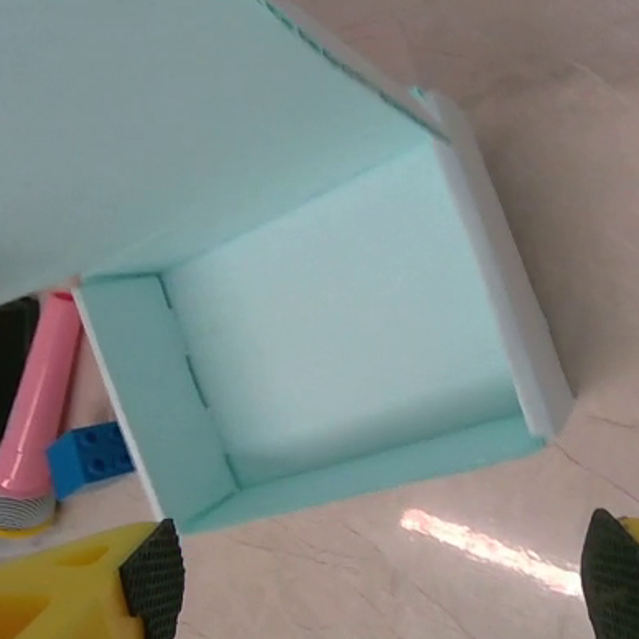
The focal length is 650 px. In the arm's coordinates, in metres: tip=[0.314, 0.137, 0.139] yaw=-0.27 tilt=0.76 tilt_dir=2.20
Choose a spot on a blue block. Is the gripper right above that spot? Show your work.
Blue block: pixel (89, 455)
Where the gripper would land: (636, 417)
Gap right in the picture ≈ -0.283 m
Gap up in the picture ≈ -0.045 m
Picture right, in the arm's axes = (cos(yaw), sin(yaw)) = (cos(-0.27), sin(-0.27)) = (0.964, -0.267)
Picture up, in the arm's axes = (-sin(yaw), cos(yaw)) = (0.267, 0.964)
Move = gap right * picture right + gap up * picture up = -0.283 * (0.964, -0.267) + (-0.045) * (0.267, 0.964) = (-0.285, 0.032) m
Goal = tip + move = (0.314, 0.137) + (-0.285, 0.032) = (0.029, 0.169) m
Length of the move = sqrt((-0.285)^2 + 0.032^2) = 0.287 m
Lined up (within 0.02 m)? 0.287 >= 0.02, so no
